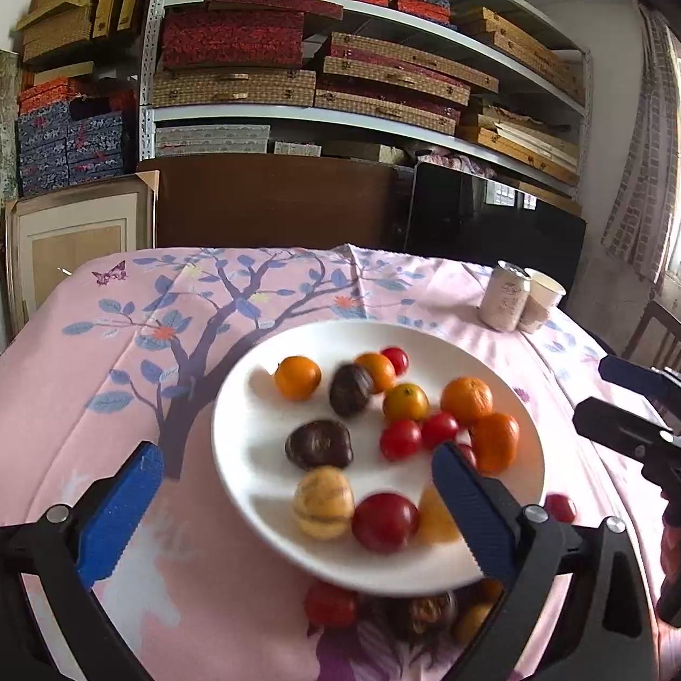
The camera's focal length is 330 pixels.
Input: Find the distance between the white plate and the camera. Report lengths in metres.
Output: 0.233
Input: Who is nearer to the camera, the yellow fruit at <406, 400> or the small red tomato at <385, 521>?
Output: small red tomato
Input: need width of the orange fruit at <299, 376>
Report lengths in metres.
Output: 0.034
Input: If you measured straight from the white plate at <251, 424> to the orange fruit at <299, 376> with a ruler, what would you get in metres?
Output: 0.053
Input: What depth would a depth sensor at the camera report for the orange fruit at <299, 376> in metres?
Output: 0.254
